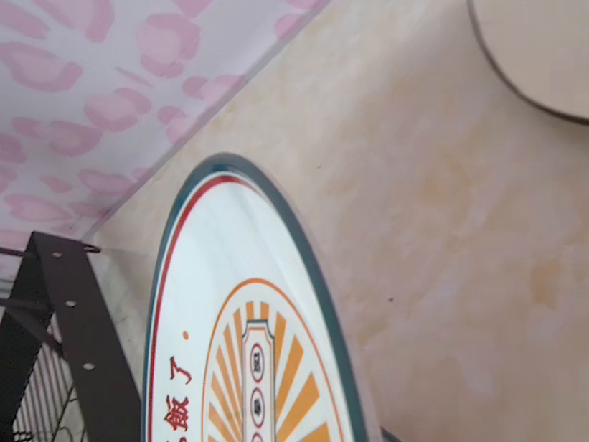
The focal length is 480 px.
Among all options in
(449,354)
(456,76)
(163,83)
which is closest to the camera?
(449,354)

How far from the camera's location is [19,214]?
2.389ft

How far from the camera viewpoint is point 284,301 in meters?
0.14

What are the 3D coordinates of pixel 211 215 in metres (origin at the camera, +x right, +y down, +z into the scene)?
(-0.027, -0.001, 0.179)

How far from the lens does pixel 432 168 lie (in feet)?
0.86

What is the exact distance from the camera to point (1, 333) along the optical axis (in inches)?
25.95

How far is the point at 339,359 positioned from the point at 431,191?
0.19m

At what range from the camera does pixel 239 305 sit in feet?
0.57

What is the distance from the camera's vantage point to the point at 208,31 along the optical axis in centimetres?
45.7

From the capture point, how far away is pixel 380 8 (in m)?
0.33

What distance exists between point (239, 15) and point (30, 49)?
7.29 inches

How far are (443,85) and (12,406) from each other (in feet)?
2.27

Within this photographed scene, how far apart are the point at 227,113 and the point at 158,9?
3.53 inches

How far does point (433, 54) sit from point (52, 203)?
0.58 metres

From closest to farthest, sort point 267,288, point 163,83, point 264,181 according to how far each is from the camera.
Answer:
point 264,181 → point 267,288 → point 163,83

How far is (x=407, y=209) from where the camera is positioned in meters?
0.27

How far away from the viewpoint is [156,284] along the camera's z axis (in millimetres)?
228

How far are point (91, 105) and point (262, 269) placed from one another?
0.45 m

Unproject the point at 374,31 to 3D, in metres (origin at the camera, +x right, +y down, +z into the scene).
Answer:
(0.056, -0.117, 0.330)

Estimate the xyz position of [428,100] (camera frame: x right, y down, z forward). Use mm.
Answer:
(79, -65, 277)

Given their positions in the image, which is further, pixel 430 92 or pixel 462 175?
pixel 430 92

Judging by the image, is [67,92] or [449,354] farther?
[67,92]

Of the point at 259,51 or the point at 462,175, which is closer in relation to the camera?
the point at 462,175
